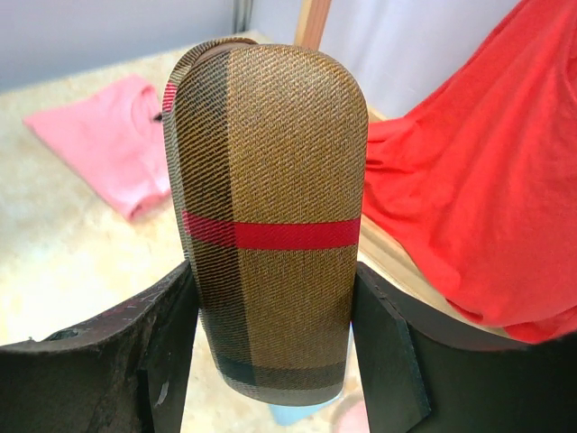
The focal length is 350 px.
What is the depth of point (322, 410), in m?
0.379
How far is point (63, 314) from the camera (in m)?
0.386
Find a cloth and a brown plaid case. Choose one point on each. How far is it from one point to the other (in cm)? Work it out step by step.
Cloth: pixel (106, 135), depth ≈ 52.1 cm
Brown plaid case: pixel (265, 121), depth ≈ 9.4 cm
Offset across the image ≈ 28.2 cm
Depth offset = 52.1 − 9.4 = 42.7 cm
Total distance = √(offset across the image² + depth offset²) = √(28.2² + 42.7²) = 51.2 cm
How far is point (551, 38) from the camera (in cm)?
35.2
